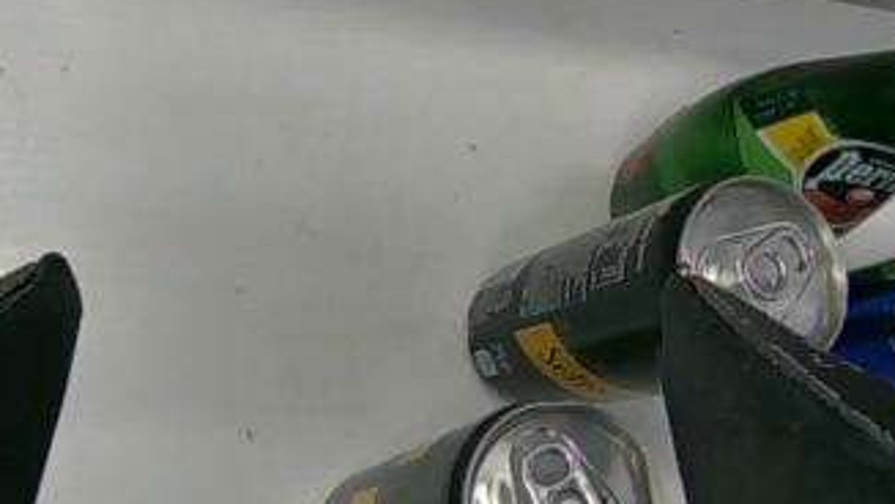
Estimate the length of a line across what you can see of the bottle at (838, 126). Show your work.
True size ≈ 5.3 cm
Edge pixels: (821, 62), (863, 218)
Size in the image = √((863 − 821)² + (218 − 62)²) = 162 px
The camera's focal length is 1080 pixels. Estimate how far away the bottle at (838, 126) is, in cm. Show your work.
Distance = focal length × true size ÷ size in the image = 1080 × 5.3 ÷ 162 = 35.3 cm
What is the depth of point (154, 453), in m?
0.36
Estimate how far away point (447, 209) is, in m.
0.42
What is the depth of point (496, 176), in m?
0.43
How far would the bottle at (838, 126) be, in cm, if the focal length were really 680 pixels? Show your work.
Distance = focal length × true size ÷ size in the image = 680 × 5.3 ÷ 162 = 22.2 cm
